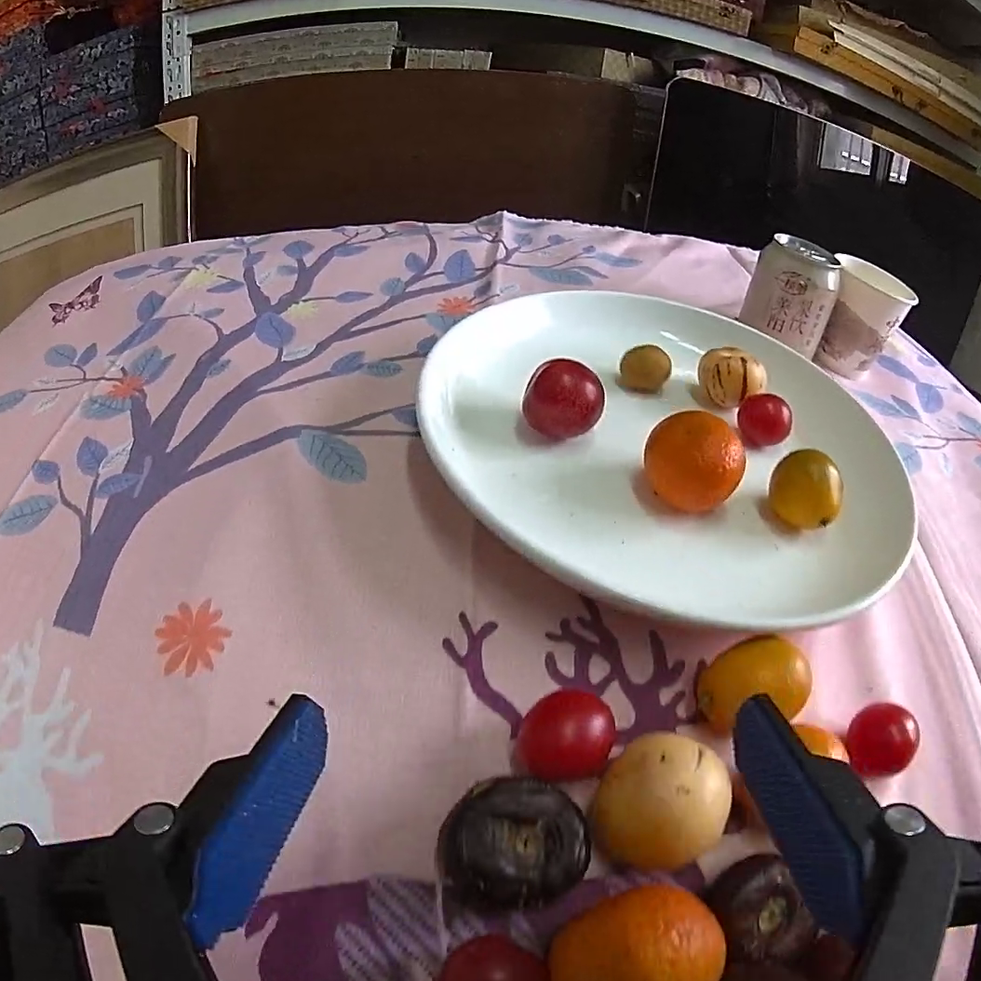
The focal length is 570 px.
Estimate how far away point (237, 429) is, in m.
0.261
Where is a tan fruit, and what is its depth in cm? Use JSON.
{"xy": [730, 373], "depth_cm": 29.0}
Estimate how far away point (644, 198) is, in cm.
95.1
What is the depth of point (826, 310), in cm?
34.2
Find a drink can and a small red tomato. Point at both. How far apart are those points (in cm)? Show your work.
Drink can: at (797, 276), depth ≈ 32.6 cm
Small red tomato: at (570, 730), depth ≈ 16.2 cm
Offset across the image ≈ 29.3 cm
Depth offset = 32.6 - 16.2 = 16.4 cm
Distance = √(offset across the image² + depth offset²) = √(29.3² + 16.4²) = 33.6 cm
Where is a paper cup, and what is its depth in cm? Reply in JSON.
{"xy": [874, 302], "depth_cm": 32.9}
